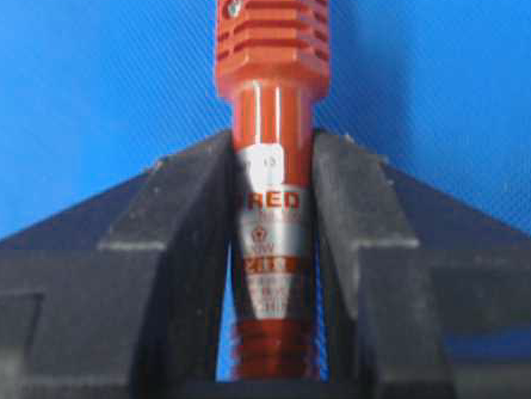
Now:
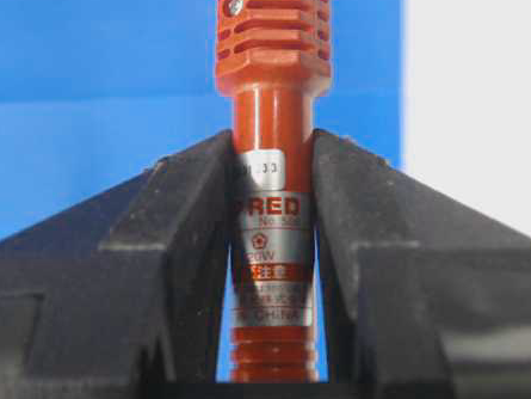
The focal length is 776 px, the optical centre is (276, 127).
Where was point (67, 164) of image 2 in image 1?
hidden
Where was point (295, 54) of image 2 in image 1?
moved
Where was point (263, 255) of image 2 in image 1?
moved
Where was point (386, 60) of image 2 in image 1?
out of view
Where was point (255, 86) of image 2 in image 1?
moved
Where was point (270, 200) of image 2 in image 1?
moved
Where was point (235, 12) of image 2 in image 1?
moved
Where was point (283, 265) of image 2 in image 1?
moved
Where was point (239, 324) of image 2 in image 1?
moved
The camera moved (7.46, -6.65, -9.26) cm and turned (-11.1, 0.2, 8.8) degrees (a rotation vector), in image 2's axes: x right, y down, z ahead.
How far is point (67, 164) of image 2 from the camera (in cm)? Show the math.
Same point in image 1: hidden, so can't triangulate
Depth ≈ 27.2 cm
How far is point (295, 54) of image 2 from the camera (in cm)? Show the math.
Same point in image 1: it moved, so can't triangulate
Depth ≈ 15.0 cm
